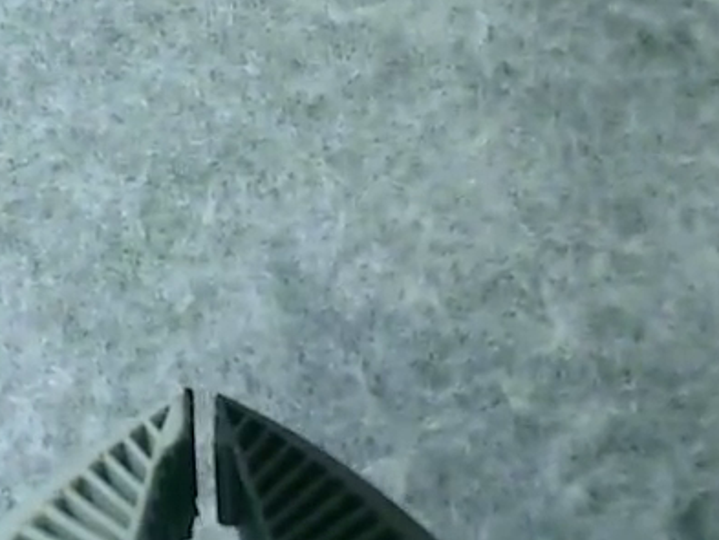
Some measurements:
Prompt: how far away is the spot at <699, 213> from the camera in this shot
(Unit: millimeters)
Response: About 178mm

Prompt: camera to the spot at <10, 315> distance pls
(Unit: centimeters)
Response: About 17.6cm

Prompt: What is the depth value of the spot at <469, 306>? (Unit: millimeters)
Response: About 175mm

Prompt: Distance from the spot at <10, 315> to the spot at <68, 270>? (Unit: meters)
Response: About 0.016m

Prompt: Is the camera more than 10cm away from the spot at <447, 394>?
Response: Yes

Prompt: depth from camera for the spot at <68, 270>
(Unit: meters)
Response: About 0.177m

